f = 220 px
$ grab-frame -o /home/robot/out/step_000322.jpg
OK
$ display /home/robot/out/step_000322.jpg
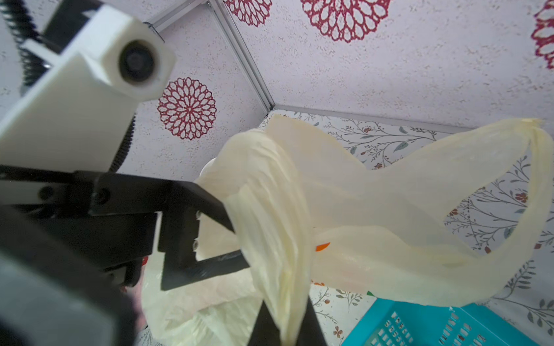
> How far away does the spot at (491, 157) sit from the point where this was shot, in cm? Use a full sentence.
In camera coordinates, the spot at (491, 157) has a depth of 19 cm.
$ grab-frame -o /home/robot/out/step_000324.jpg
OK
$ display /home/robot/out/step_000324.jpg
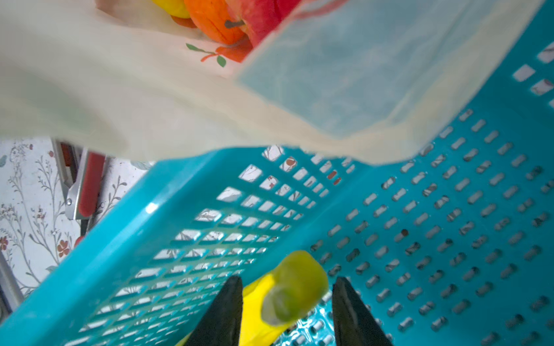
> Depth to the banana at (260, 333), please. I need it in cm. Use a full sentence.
The camera depth at the banana at (260, 333) is 13 cm.
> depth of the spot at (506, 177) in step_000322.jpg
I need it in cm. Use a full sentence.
Along the camera's viewing axis, the spot at (506, 177) in step_000322.jpg is 33 cm out.
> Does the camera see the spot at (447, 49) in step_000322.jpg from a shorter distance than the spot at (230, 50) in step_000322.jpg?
Yes.
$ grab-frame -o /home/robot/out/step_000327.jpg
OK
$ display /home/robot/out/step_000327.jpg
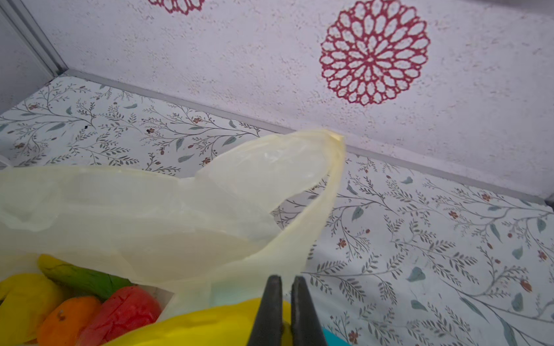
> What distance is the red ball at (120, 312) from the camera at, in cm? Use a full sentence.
From the lens, the red ball at (120, 312) is about 24 cm away.
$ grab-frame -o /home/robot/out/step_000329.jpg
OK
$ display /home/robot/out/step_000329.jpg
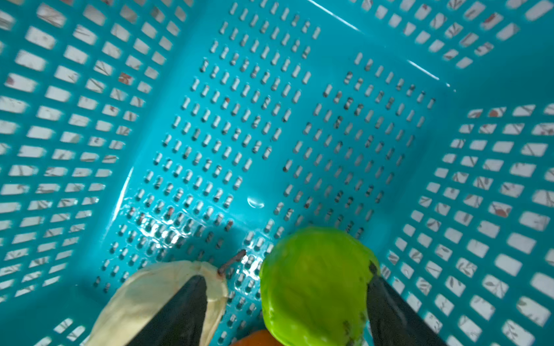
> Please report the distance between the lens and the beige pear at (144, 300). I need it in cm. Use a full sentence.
In this image, the depth of the beige pear at (144, 300) is roughly 13 cm.
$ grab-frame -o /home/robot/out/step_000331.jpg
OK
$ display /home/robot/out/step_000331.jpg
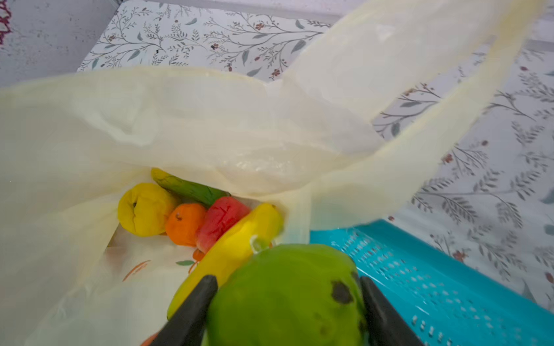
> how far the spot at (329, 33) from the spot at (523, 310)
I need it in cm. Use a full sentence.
The 3D distance between the spot at (329, 33) and the spot at (523, 310) comes to 22 cm.
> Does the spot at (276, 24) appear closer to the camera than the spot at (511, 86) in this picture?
No.
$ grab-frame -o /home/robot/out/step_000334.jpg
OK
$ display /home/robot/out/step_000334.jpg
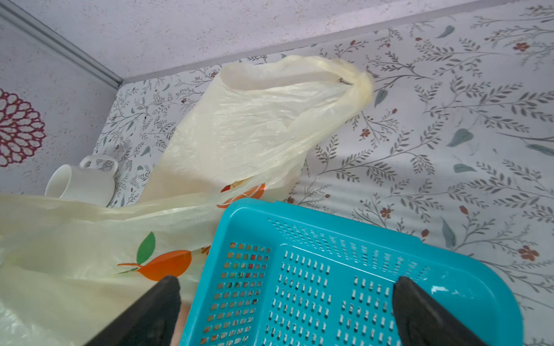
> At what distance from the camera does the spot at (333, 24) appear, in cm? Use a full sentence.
The estimated depth of the spot at (333, 24) from the camera is 42 cm.
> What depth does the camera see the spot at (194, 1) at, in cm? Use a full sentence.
The image puts the spot at (194, 1) at a depth of 43 cm.
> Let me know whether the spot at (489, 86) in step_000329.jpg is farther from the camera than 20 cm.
No.
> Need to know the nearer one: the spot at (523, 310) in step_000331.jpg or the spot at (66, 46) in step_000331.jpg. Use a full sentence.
In the depth comparison of the spot at (523, 310) in step_000331.jpg and the spot at (66, 46) in step_000331.jpg, the closer one is the spot at (523, 310) in step_000331.jpg.
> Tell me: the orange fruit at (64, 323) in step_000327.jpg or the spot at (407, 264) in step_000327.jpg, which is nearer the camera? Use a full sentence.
Of the orange fruit at (64, 323) in step_000327.jpg and the spot at (407, 264) in step_000327.jpg, the one in front from the camera's view is the orange fruit at (64, 323) in step_000327.jpg.
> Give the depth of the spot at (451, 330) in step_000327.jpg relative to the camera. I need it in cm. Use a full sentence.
The range from the camera to the spot at (451, 330) in step_000327.jpg is 30 cm.
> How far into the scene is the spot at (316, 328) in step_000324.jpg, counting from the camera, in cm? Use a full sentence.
Looking through the camera, the spot at (316, 328) in step_000324.jpg is about 15 cm away.
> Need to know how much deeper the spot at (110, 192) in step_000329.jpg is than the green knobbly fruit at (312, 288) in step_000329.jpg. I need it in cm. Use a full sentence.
With the green knobbly fruit at (312, 288) in step_000329.jpg set to zero depth, the spot at (110, 192) in step_000329.jpg sits at 6 cm.
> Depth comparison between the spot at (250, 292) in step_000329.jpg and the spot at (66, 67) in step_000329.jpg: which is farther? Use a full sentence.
Between the spot at (250, 292) in step_000329.jpg and the spot at (66, 67) in step_000329.jpg, the one lying at greater depth is the spot at (250, 292) in step_000329.jpg.
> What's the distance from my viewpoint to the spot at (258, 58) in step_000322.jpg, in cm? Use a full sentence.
The spot at (258, 58) in step_000322.jpg is at a depth of 70 cm.
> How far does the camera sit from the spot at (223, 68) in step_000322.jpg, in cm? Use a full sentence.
The distance from the camera to the spot at (223, 68) in step_000322.jpg comes out to 70 cm.
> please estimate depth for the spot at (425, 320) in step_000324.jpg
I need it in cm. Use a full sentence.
From the lens, the spot at (425, 320) in step_000324.jpg is about 13 cm away.
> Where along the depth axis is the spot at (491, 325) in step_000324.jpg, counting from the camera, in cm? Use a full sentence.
The depth of the spot at (491, 325) in step_000324.jpg is 12 cm.
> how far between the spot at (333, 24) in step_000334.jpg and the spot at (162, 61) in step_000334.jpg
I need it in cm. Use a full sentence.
From the spot at (333, 24) in step_000334.jpg to the spot at (162, 61) in step_000334.jpg it is 47 cm.
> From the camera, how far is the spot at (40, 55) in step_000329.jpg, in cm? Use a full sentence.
Measured from the camera, the spot at (40, 55) in step_000329.jpg is 10 cm away.
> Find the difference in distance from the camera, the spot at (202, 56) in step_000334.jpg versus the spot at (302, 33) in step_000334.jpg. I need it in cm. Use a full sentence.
The camera's distance to the spot at (202, 56) in step_000334.jpg is greater than its distance to the spot at (302, 33) in step_000334.jpg by 11 cm.
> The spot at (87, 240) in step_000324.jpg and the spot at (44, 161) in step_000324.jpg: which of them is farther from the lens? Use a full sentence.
Seen from the camera, of the spot at (87, 240) in step_000324.jpg and the spot at (44, 161) in step_000324.jpg the further one is the spot at (44, 161) in step_000324.jpg.
